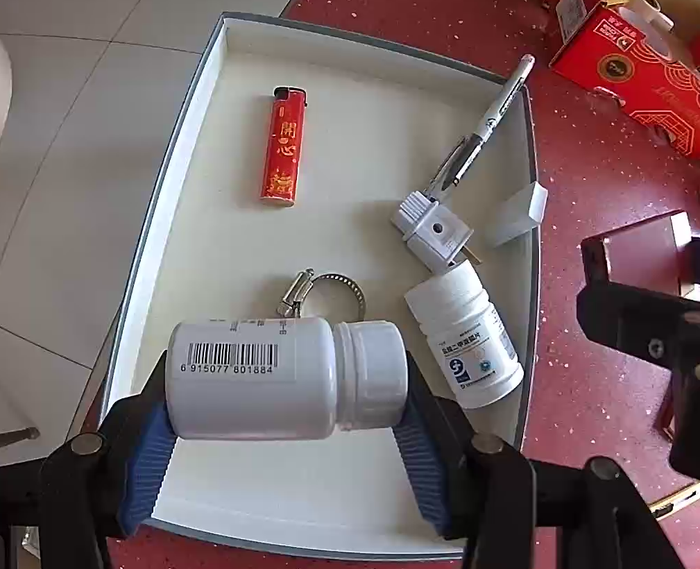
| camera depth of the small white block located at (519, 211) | 0.221 m |
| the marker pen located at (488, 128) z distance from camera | 0.241 m |
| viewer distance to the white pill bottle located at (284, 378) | 0.093 m |
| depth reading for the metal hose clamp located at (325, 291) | 0.228 m |
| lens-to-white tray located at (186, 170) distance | 0.226 m |
